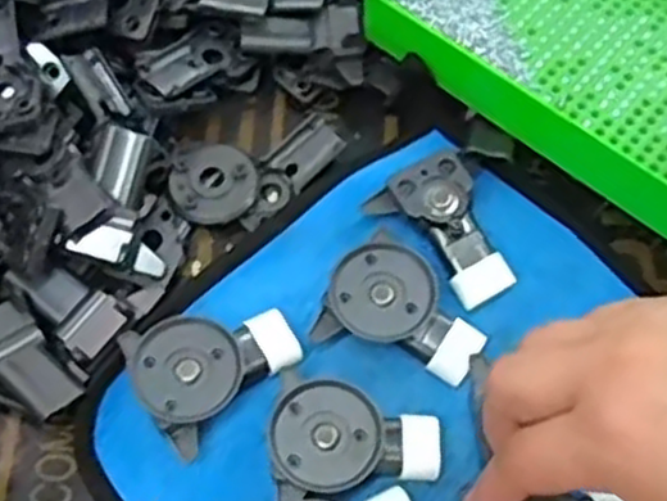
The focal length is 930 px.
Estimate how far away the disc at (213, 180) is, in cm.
42.1
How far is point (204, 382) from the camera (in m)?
0.363
